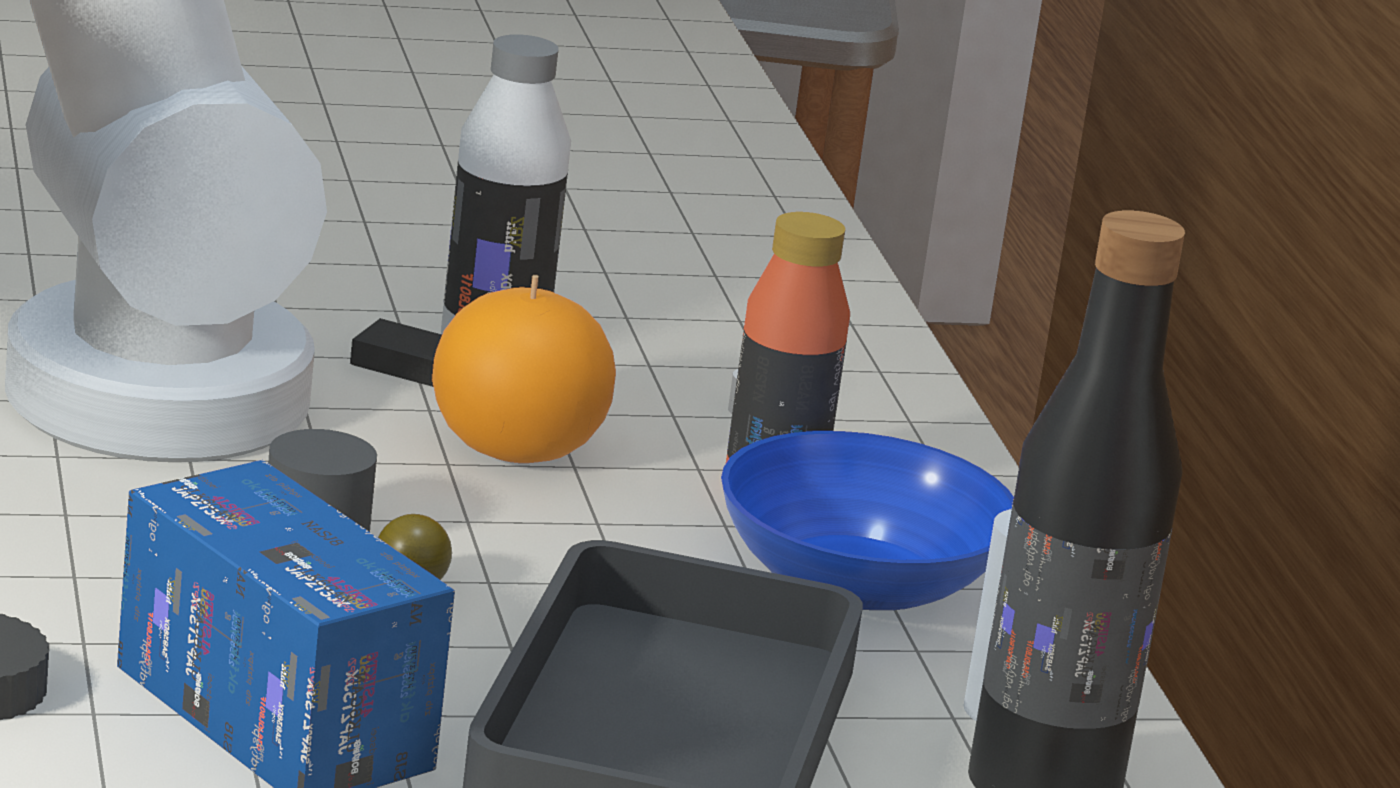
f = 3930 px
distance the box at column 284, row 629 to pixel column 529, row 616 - 0.2 metres
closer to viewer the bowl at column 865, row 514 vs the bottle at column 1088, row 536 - The bottle
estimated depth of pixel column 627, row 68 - 2.2 metres
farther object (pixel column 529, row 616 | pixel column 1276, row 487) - Pixel column 1276, row 487
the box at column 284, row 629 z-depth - 1.4 metres
